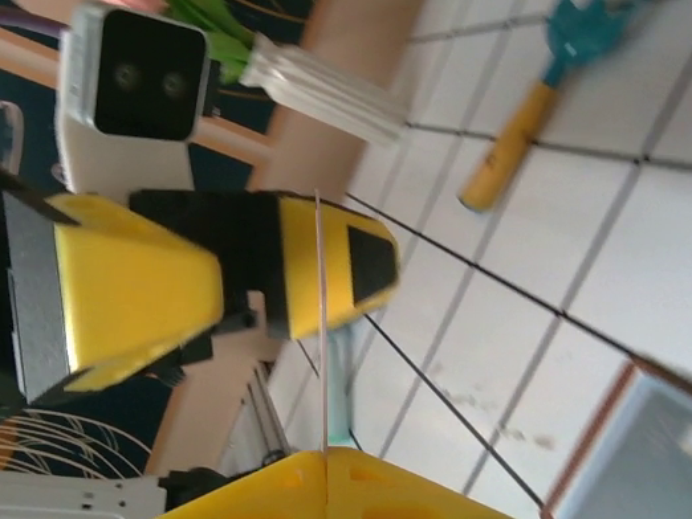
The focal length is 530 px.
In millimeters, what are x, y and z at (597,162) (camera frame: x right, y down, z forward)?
(158, -61, 343)

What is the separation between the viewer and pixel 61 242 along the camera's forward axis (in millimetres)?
113

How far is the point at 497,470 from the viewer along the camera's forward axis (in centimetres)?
33.3

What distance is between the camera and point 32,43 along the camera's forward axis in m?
0.595

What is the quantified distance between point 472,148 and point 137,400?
1.972ft

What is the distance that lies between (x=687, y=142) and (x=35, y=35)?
0.651 metres

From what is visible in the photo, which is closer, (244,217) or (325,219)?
(325,219)

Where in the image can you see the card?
(322,335)

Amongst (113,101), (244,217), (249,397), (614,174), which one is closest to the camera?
(113,101)

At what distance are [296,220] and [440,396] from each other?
25.5 cm

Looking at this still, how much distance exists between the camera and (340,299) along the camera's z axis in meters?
0.185

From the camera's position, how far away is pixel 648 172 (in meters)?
0.307

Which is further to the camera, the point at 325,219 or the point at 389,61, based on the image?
the point at 389,61

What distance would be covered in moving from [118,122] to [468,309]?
0.299 meters

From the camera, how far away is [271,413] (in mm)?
694

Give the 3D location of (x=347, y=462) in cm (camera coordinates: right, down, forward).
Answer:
(0.0, 3.2, 8.2)

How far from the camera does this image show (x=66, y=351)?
0.114 m

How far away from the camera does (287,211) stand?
20.2cm
